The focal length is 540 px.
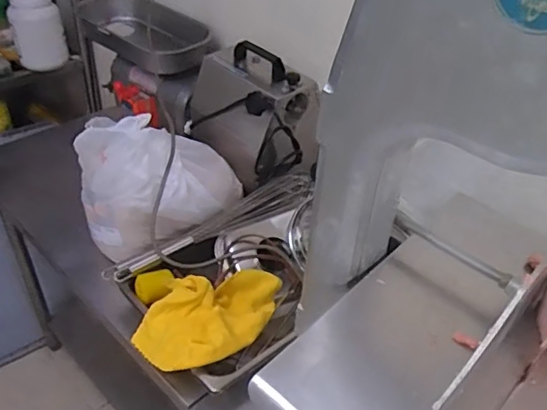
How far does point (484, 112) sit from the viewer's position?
0.396 metres

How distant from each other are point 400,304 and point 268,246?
1.573 feet

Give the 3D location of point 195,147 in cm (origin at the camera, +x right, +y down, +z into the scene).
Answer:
(-17.6, -12.6, 122.6)

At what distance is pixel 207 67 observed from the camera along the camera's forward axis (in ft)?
3.972

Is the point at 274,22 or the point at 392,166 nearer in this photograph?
the point at 392,166

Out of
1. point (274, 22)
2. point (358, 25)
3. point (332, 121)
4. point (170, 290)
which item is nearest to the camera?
point (358, 25)

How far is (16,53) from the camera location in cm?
201.1

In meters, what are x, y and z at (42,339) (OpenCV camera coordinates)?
(-0.897, 0.527, 2.053)

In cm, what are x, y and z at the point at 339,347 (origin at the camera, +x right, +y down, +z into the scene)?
(6.9, 15.0, 55.2)

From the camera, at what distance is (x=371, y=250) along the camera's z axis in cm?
61.6

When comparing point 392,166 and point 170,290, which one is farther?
point 170,290

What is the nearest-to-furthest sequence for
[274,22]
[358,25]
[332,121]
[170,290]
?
1. [358,25]
2. [332,121]
3. [170,290]
4. [274,22]

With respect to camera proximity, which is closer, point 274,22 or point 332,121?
point 332,121

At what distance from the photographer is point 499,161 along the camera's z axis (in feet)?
1.330

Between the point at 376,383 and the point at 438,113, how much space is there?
0.876 ft

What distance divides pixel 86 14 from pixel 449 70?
4.391 feet

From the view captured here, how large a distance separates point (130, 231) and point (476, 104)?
2.652 feet

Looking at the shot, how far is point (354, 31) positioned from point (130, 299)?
75.8cm

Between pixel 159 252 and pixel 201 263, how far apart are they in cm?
8.6

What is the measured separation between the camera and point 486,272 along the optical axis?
0.594m

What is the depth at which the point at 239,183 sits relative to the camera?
1.217 meters

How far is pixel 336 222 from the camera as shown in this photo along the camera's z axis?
0.578m

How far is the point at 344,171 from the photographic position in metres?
0.533
